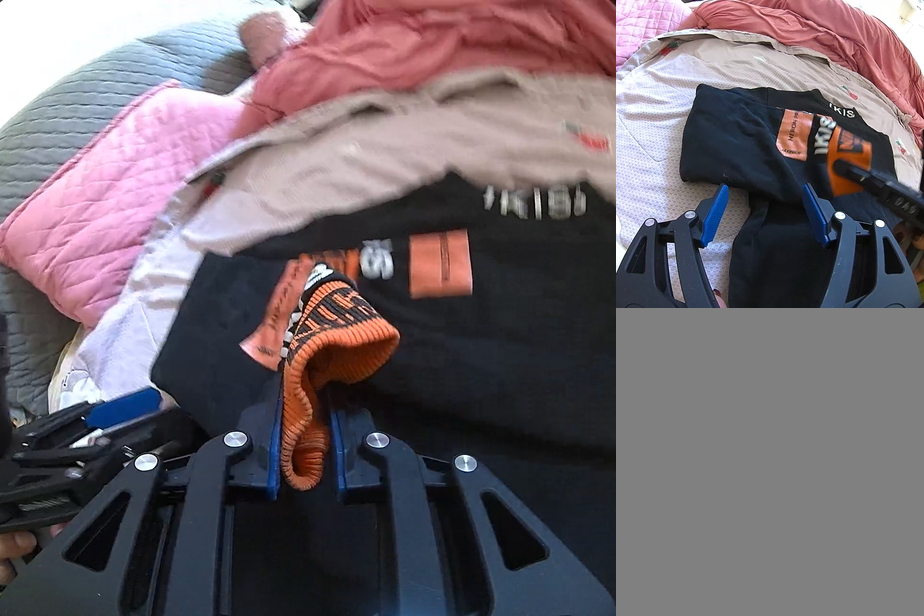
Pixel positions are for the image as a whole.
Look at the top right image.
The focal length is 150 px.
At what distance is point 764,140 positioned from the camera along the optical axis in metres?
0.17

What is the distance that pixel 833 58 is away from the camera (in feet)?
1.63

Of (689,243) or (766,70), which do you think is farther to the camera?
(766,70)

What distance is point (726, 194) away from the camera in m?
0.11

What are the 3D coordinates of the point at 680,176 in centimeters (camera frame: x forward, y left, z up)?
(13.3, 9.5, -2.4)

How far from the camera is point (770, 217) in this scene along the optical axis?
139 mm

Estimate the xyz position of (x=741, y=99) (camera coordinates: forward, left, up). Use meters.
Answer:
(0.189, 0.038, 0.075)

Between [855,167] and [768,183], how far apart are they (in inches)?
3.79

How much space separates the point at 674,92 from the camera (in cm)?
20.2

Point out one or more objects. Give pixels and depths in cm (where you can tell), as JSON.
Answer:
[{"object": "bed", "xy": [634, 114]}, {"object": "small black sweatshirt", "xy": [741, 142], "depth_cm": 15.7}, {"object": "red quilt", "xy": [812, 31], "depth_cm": 39.9}]

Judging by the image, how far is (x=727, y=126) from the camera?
0.16m

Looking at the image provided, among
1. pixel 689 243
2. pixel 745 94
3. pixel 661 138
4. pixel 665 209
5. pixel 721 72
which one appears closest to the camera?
pixel 689 243

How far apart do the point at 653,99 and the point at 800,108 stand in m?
0.27

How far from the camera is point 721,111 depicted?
0.542 ft

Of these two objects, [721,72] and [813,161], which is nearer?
[813,161]

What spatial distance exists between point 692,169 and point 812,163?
0.14 metres

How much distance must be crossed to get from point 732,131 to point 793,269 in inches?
6.41

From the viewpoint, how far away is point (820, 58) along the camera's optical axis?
17.07 inches
